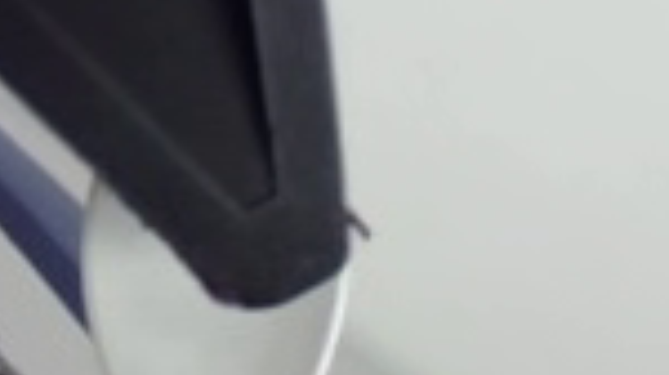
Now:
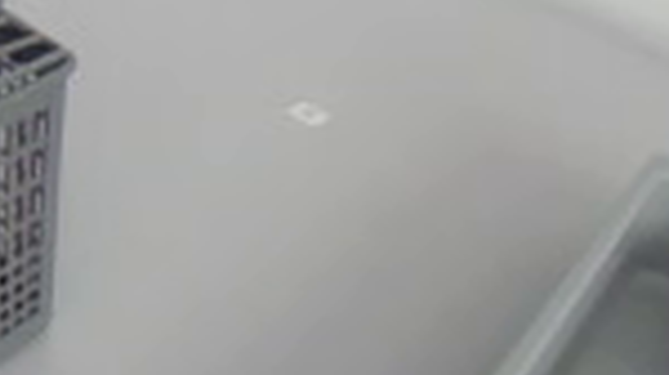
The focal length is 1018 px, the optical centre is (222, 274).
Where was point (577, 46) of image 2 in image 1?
out of view
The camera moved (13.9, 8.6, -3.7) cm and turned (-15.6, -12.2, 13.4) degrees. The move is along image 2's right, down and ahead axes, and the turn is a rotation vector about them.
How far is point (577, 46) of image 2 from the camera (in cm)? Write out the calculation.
Same point in image 1: out of view, so can't triangulate
Estimated depth: about 63.9 cm
